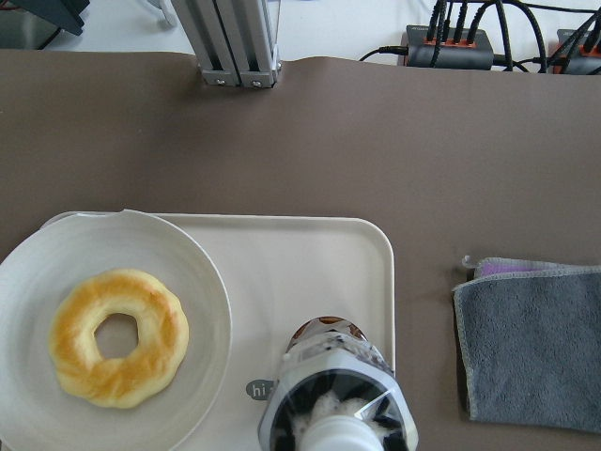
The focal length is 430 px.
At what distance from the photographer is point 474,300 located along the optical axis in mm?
355

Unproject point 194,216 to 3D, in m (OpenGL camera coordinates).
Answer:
(-0.092, 0.007, -0.375)

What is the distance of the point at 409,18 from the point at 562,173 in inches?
10.47

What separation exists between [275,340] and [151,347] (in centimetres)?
9.7

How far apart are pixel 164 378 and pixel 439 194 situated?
27.1cm

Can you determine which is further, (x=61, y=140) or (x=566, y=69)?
(x=566, y=69)

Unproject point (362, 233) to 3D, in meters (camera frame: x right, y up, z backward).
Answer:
(0.052, -0.008, -0.373)

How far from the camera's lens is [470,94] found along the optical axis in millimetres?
397

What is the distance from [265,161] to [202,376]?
0.189 metres

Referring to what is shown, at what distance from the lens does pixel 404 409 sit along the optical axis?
0.575 ft

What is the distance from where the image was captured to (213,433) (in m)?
0.346

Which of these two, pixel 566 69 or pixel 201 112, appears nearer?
pixel 201 112

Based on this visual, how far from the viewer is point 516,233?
0.371 meters

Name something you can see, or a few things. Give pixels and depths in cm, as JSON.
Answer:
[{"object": "bottle", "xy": [333, 400], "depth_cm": 16.9}]

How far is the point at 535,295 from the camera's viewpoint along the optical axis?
35.3 cm

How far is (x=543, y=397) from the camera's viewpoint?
33.7cm

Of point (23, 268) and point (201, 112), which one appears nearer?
point (23, 268)

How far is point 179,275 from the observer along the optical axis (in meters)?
0.363
